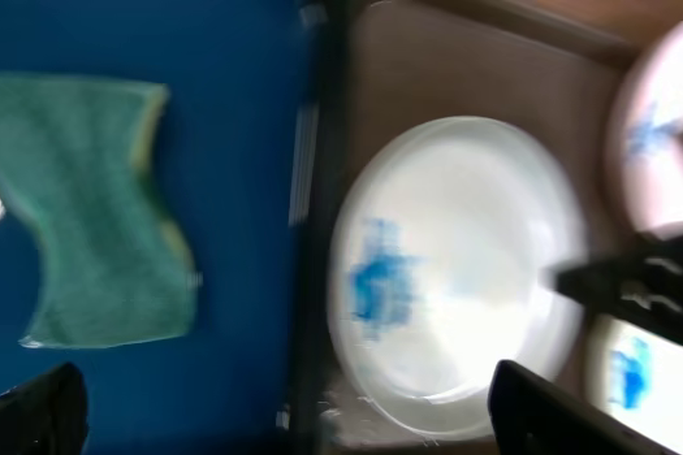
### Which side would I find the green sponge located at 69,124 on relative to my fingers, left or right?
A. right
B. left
B. left

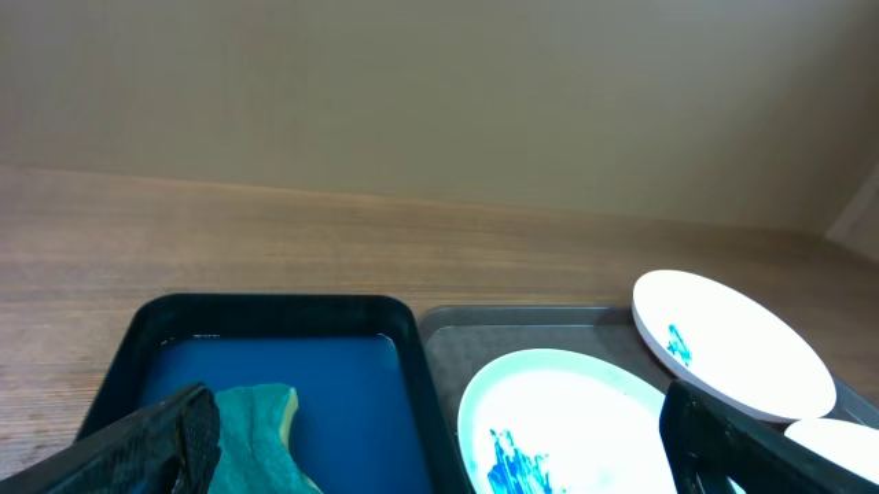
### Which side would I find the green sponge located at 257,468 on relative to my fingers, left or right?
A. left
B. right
A. left

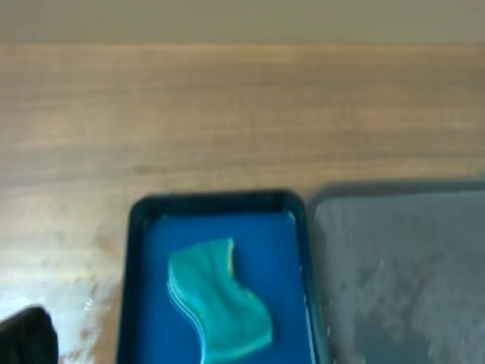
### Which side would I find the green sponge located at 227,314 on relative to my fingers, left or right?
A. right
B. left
B. left

